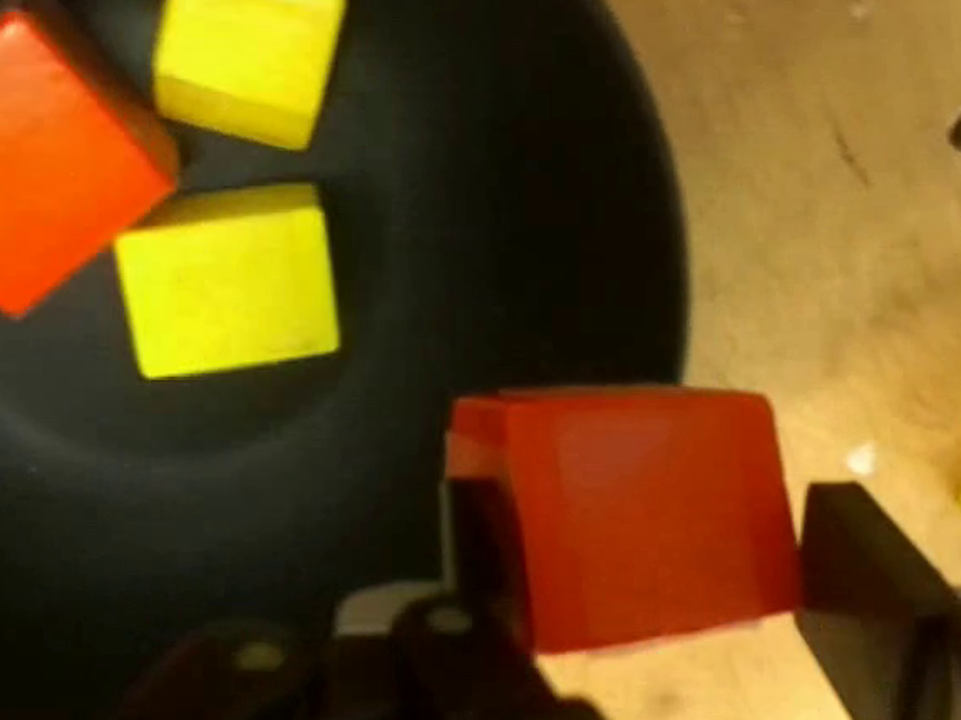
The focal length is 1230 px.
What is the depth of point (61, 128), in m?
0.196
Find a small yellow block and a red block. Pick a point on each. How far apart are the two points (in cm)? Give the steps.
Small yellow block: at (248, 37), depth ~ 20.3 cm
Red block: at (17, 158), depth ~ 19.7 cm
Offset across the image ~ 4.2 cm
Depth offset = 20.3 - 19.7 = 0.6 cm
Straight-line distance = sqrt(offset across the image**2 + depth offset**2) = sqrt(4.2**2 + 0.6**2) = 4.2 cm
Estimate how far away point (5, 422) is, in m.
0.243
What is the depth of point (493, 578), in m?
0.144
